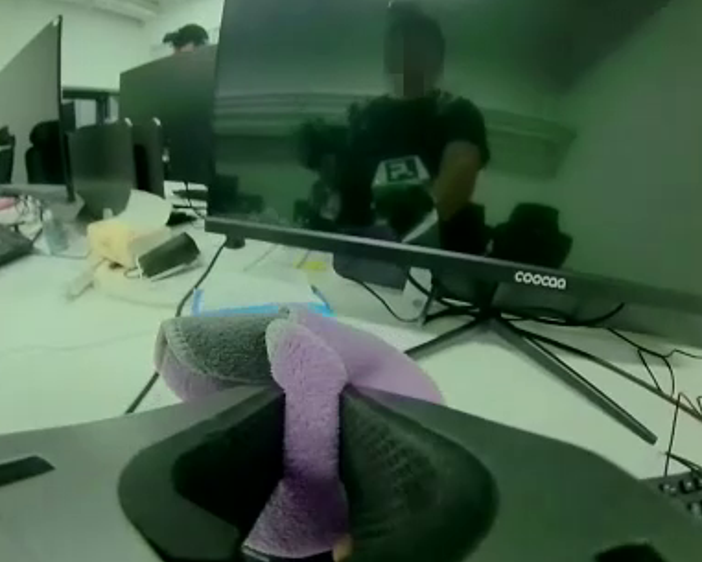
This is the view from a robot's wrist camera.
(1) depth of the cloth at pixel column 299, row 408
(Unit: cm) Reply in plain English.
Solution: The camera is 10 cm from the cloth at pixel column 299, row 408.
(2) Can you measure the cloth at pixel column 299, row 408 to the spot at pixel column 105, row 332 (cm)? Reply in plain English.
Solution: I'd say 30 cm.
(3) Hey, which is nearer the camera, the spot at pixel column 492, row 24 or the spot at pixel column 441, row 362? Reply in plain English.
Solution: It looks like the spot at pixel column 492, row 24 is nearer.
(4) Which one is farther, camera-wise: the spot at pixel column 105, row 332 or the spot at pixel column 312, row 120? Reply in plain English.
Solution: The spot at pixel column 105, row 332 is the more distant one.
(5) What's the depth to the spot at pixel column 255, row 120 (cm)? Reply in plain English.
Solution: Estimated at 22 cm.
